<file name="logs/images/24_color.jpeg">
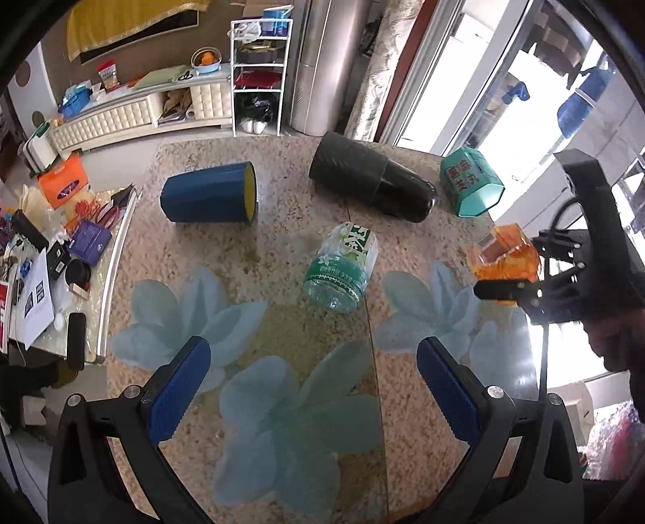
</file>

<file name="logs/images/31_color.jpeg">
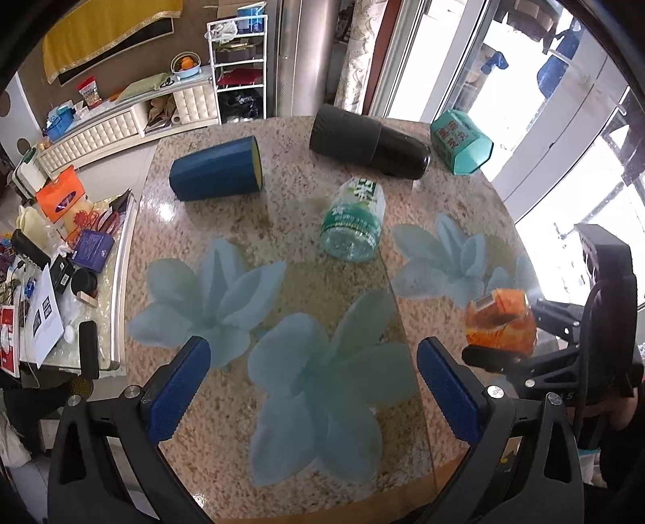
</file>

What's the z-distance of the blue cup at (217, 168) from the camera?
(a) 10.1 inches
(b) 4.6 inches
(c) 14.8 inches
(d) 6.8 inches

a

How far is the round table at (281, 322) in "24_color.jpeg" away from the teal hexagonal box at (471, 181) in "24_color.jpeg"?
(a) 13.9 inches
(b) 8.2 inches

a

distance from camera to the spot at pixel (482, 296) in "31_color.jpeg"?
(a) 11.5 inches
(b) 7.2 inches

a

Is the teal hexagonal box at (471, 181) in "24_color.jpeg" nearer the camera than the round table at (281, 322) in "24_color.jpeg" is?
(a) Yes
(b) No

b

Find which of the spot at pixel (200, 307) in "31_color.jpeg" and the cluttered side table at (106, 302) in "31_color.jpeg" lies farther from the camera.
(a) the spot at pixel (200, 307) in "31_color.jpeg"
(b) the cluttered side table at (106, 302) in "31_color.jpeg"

b

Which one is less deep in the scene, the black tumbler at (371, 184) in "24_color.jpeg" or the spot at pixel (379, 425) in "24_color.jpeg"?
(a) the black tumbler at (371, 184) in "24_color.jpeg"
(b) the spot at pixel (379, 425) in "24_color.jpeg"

b

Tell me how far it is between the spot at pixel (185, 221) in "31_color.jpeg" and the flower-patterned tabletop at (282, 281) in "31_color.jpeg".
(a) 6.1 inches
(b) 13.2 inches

a

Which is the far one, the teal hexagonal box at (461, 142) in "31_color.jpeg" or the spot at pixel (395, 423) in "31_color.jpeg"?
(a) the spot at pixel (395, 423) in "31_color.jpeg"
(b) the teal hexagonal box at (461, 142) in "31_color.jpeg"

b

